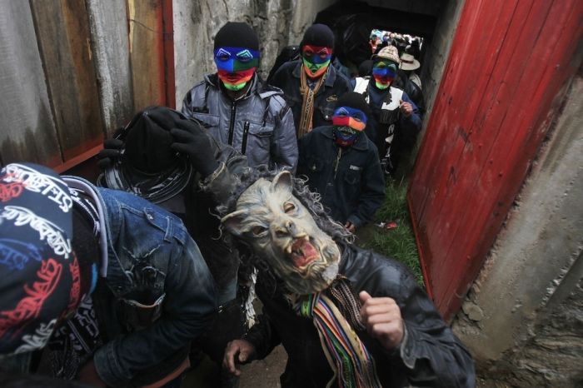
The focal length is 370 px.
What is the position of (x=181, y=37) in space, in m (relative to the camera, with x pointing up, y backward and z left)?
(1.47, -3.44, 1.03)

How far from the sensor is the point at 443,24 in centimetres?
712

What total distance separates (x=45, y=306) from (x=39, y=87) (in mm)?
1722

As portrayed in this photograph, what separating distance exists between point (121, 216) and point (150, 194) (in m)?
0.62

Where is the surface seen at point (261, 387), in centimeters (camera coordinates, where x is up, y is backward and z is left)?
(-150, -284, 23)

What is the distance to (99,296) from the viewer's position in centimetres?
138

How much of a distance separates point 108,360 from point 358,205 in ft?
7.83

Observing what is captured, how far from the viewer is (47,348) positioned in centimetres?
162

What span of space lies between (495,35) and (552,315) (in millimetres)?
2344

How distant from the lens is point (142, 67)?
9.82 ft

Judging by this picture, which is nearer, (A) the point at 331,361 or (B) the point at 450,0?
(A) the point at 331,361

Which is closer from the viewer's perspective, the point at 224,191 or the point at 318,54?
the point at 224,191

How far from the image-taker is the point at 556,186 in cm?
208

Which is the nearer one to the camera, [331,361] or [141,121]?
[331,361]

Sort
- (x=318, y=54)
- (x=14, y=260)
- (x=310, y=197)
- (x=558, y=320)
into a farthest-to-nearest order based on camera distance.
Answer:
(x=318, y=54)
(x=558, y=320)
(x=310, y=197)
(x=14, y=260)

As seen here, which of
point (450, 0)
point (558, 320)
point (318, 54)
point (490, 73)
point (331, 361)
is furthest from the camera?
point (450, 0)

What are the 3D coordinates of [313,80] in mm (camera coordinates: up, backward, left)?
(1236, -3992, -240)

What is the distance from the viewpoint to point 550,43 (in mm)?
2143

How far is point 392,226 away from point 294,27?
4.05m

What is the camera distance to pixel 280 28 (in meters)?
6.14

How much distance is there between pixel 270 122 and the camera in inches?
109

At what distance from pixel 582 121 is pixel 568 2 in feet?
2.19

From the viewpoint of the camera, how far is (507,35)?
293 cm
